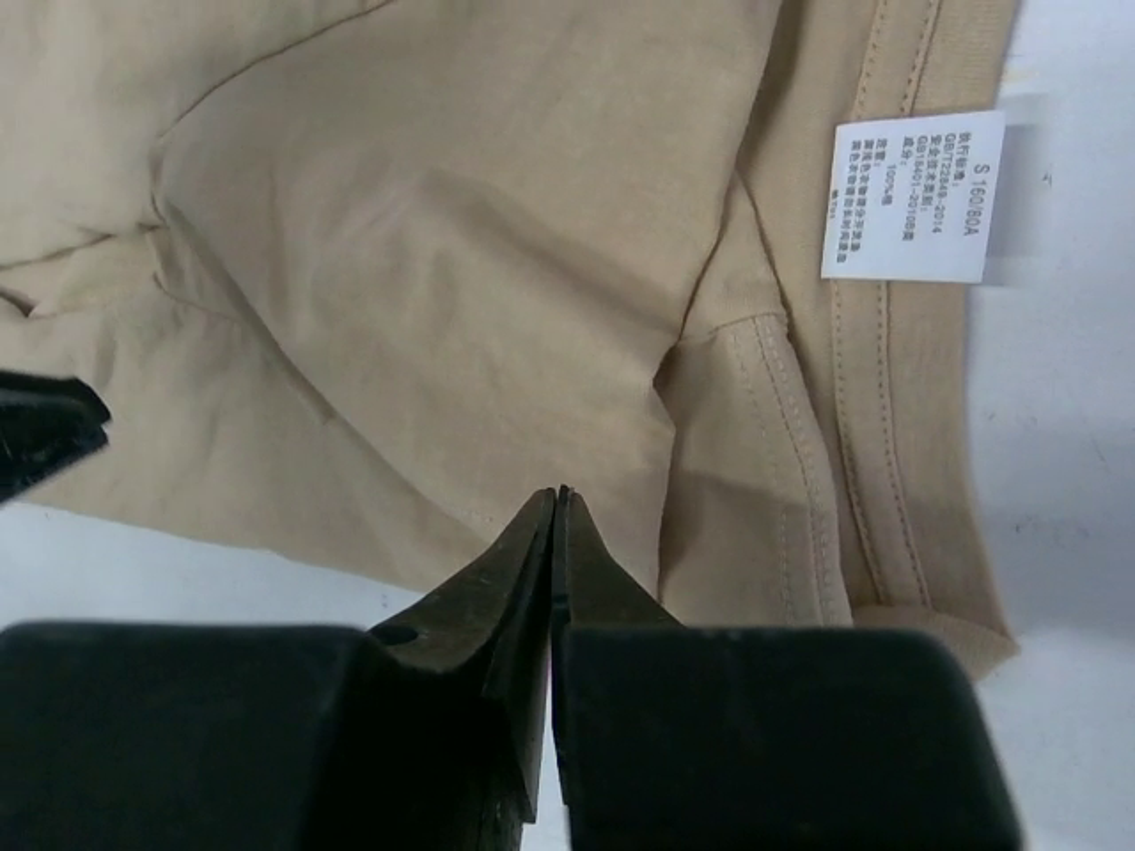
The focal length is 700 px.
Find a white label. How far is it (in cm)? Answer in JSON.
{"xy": [912, 195], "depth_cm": 13.3}
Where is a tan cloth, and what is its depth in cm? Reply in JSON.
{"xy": [444, 231], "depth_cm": 18.4}
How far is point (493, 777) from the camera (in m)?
0.065
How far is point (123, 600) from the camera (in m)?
0.326
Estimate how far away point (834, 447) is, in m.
0.156
